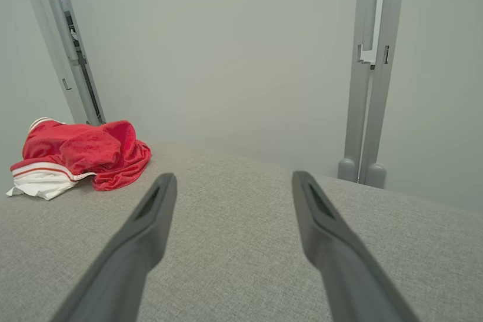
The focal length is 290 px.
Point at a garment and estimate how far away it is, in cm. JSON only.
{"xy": [73, 153], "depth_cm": 44.9}
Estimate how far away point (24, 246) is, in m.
0.353
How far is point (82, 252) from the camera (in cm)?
32.6
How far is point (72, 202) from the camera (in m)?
0.426
